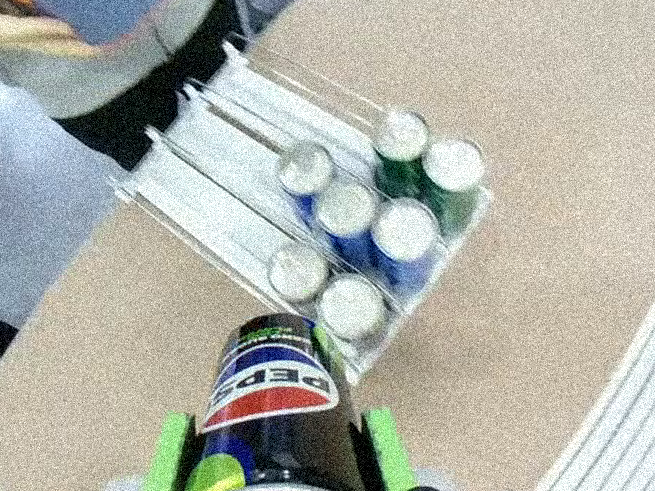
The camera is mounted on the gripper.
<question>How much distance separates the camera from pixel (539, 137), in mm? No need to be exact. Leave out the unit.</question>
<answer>575</answer>
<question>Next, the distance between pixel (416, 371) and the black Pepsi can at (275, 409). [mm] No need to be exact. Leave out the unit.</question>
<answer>423</answer>
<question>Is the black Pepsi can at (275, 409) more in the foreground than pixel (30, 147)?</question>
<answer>yes</answer>
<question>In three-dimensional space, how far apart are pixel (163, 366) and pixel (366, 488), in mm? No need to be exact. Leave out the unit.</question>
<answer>495</answer>
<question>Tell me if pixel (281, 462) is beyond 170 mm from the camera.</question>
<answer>no</answer>
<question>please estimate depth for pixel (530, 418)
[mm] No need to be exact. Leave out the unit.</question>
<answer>492</answer>
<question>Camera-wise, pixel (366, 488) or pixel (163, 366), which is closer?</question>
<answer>pixel (366, 488)</answer>
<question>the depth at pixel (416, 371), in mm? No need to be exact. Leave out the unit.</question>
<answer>523</answer>
